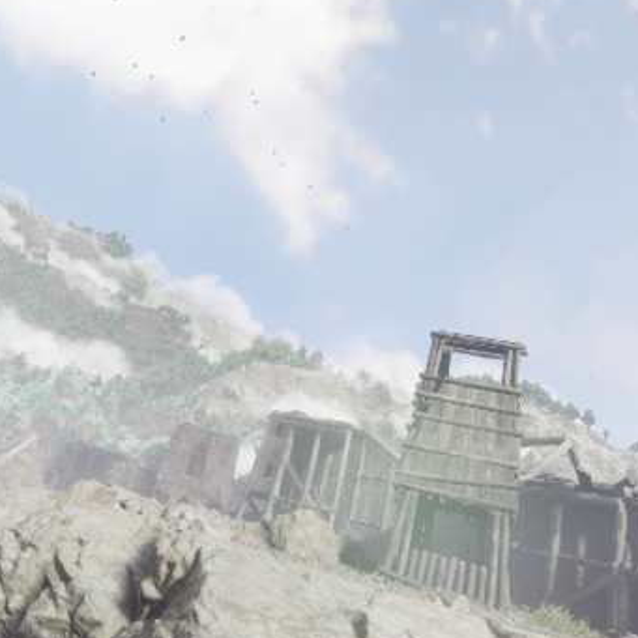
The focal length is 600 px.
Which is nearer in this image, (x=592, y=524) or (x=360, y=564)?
(x=360, y=564)

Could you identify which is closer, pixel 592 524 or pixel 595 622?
pixel 595 622

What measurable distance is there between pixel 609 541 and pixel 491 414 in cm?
888

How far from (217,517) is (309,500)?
64.5 ft

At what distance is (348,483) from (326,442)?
3.51 m

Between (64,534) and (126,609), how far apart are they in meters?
2.61

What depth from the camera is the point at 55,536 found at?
47.9 ft

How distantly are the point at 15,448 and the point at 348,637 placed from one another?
84.9 feet

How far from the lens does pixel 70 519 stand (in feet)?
50.0

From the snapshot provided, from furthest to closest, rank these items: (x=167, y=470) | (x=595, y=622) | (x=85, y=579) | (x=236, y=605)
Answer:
(x=167, y=470) → (x=595, y=622) → (x=85, y=579) → (x=236, y=605)

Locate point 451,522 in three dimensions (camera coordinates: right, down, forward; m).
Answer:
(6.29, 9.67, 29.05)

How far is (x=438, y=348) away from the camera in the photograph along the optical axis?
70.9 ft

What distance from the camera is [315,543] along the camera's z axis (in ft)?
61.2

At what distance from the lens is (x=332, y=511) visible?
38.4 metres

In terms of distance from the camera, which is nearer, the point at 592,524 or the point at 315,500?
the point at 592,524

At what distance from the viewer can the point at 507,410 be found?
19927mm

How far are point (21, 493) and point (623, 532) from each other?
65.1 feet

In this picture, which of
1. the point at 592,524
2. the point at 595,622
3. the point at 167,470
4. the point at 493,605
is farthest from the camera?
the point at 167,470

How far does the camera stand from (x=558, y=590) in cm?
2456

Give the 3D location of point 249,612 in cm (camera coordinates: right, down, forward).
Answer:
(-124, 529, 1118)

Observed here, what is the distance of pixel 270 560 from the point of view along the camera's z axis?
538 inches

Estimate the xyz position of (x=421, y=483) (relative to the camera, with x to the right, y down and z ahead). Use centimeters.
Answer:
(331, 531, 1962)

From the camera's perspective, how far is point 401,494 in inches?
774
